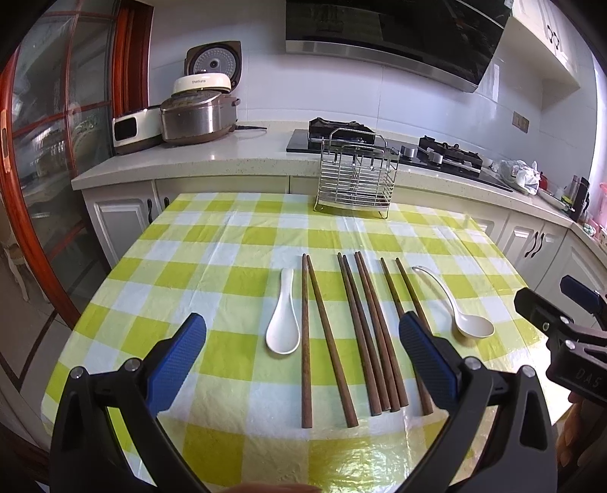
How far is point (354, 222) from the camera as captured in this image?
472 millimetres

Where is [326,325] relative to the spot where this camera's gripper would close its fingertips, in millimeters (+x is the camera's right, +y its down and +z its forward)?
(29, 54, 134)

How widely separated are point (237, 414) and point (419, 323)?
0.18 metres

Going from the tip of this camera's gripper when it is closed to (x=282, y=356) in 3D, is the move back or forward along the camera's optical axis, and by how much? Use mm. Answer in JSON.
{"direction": "forward", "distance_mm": 98}

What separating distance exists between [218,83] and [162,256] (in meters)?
0.63

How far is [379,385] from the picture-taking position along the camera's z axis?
0.20 m

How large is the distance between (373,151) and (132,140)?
85.6 cm

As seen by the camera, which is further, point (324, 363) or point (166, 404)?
point (324, 363)

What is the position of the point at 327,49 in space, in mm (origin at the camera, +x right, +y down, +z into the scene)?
(101, -816, 694)

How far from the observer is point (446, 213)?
55.6cm

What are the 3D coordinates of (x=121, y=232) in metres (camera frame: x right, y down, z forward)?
(-0.638, -0.060, 0.643)

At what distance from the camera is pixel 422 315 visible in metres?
0.27

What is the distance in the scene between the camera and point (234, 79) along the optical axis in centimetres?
78.6

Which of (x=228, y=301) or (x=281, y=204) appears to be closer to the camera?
(x=228, y=301)

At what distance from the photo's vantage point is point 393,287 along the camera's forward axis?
1.038ft

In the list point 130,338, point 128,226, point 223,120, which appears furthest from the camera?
point 223,120

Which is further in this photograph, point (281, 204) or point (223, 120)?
point (223, 120)

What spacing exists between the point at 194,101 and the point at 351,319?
75.4 cm

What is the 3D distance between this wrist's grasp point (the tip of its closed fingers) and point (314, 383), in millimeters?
123

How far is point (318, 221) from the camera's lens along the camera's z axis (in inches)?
18.29

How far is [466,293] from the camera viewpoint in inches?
12.23

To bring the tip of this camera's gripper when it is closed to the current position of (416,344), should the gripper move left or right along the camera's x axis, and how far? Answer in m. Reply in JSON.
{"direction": "right", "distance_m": 0.051}

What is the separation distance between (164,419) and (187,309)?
0.15 metres

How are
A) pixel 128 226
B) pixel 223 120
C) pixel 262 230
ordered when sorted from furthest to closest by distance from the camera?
pixel 223 120 → pixel 128 226 → pixel 262 230

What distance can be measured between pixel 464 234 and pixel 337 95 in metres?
0.81

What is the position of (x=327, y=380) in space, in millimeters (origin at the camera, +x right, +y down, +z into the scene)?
(25, 131, 208)

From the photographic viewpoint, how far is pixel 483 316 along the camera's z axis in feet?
0.89
